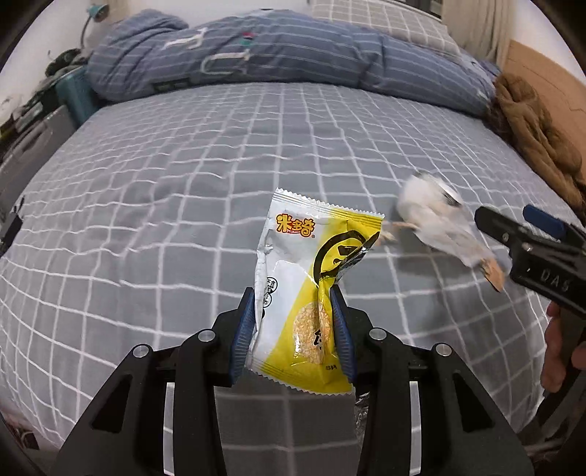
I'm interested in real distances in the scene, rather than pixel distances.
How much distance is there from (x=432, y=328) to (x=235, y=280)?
160 mm

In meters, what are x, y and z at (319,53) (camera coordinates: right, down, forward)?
(0.080, -0.519, 0.459)

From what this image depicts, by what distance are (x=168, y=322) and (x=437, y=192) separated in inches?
9.73

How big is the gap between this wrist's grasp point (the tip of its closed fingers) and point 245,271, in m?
0.054

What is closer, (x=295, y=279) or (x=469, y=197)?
(x=295, y=279)

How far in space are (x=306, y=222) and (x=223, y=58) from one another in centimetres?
65.9

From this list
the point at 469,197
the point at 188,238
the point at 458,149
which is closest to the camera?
the point at 188,238

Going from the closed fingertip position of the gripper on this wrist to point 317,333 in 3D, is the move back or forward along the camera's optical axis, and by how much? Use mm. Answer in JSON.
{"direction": "back", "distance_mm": 29}

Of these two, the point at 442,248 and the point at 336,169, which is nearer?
the point at 442,248

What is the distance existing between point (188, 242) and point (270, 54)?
59.7 cm

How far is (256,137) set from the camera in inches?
12.05

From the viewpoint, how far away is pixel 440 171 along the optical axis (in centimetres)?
28.1

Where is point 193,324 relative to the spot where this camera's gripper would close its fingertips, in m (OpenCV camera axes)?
(-0.066, 0.023, 0.006)

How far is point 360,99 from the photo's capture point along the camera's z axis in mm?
498

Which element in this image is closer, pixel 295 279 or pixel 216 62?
pixel 295 279

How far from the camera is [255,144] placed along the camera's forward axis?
293 millimetres

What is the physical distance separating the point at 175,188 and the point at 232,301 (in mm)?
152

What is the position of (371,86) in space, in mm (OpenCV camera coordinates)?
(250, -476, 543)

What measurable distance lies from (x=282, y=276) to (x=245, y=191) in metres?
0.136

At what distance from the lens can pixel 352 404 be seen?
0.114 metres

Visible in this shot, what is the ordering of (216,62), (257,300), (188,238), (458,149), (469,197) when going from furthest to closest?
1. (216,62)
2. (458,149)
3. (469,197)
4. (188,238)
5. (257,300)

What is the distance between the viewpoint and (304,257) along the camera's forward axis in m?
0.120

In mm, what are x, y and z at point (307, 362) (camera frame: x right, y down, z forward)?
(8, 57, 94)

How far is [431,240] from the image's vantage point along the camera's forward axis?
0.155 meters

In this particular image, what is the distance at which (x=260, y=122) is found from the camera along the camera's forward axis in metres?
0.348

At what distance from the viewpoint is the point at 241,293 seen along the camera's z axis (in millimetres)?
159

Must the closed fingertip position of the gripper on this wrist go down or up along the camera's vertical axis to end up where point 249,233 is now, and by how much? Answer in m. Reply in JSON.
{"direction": "up", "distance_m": 0.041}
